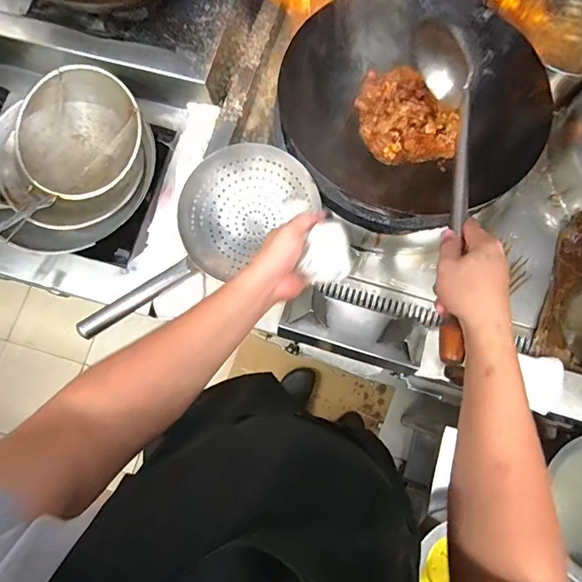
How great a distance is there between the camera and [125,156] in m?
0.793

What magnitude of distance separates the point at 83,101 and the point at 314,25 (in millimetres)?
446

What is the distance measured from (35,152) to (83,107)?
0.126 metres

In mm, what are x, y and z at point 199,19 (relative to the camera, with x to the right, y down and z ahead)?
(-164, -493, 791)

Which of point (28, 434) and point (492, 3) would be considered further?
point (492, 3)

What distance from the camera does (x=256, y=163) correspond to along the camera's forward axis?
30.78 inches

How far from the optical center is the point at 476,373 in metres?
0.392

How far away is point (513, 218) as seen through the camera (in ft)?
2.581

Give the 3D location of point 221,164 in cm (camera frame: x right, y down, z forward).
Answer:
(-12.1, -22.6, 77.5)

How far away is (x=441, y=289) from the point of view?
1.421ft

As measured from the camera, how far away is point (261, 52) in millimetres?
860

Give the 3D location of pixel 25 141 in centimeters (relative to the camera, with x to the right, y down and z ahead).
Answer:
(-49.3, -27.9, 83.4)

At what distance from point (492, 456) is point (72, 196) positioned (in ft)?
2.591

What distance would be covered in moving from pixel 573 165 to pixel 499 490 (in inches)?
26.25

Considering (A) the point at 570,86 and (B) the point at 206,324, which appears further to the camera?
(A) the point at 570,86

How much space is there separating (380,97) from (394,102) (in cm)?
3.0

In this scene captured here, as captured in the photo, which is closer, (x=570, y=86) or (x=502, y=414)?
(x=502, y=414)

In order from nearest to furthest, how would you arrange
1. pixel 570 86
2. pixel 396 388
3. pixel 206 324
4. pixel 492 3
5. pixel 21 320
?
pixel 206 324 < pixel 492 3 < pixel 570 86 < pixel 396 388 < pixel 21 320

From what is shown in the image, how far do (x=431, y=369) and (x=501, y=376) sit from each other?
1.095ft

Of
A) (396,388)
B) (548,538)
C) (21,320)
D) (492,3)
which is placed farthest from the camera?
(21,320)

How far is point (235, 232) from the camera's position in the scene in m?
0.811

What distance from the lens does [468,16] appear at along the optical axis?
73.2 centimetres

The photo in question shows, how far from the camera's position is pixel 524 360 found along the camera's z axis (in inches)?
28.66
